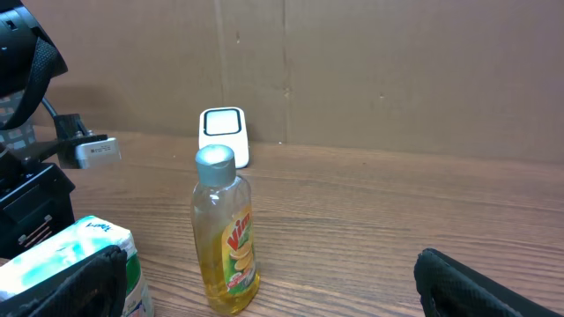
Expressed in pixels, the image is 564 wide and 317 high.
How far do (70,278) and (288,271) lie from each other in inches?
10.91

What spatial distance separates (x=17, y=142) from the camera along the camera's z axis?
0.554 metres

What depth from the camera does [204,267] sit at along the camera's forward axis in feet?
0.851

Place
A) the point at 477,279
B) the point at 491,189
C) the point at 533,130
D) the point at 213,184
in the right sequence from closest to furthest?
the point at 477,279 < the point at 213,184 < the point at 491,189 < the point at 533,130

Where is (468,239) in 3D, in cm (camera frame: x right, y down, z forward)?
(23.9, 10.4, 35.7)

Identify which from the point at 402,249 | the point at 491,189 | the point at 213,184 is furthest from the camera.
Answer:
the point at 491,189

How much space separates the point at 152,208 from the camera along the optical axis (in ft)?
1.442

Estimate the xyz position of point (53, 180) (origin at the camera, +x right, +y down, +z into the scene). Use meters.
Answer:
(-0.179, 0.019, 0.224)

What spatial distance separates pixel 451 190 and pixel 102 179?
613 millimetres

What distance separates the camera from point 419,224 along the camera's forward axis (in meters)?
0.386

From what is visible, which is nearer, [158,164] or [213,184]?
[213,184]

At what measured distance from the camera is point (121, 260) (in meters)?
0.092

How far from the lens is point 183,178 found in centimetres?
52.4

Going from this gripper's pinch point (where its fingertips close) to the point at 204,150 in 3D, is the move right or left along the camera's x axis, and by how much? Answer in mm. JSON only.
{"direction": "left", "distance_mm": 61}

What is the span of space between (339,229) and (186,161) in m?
0.349

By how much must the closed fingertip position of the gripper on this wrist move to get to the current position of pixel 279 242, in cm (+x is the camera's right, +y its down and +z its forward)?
(0.1, 7.4, 27.0)

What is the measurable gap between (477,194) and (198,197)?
43.4 cm

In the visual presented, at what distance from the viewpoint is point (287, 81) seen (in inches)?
23.54

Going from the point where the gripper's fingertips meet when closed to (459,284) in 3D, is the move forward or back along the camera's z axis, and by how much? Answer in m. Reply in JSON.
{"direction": "back", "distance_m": 0.022}

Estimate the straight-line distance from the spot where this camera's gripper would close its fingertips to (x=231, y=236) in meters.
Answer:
0.155

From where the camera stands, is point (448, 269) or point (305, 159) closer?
point (448, 269)

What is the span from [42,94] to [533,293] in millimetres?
482

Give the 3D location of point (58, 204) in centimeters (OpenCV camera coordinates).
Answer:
(-18.1, 3.9, 23.2)

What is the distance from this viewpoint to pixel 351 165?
0.551 meters

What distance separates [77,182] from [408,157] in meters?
0.635

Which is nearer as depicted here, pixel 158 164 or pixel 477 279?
pixel 477 279

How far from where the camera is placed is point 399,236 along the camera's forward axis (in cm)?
36.8
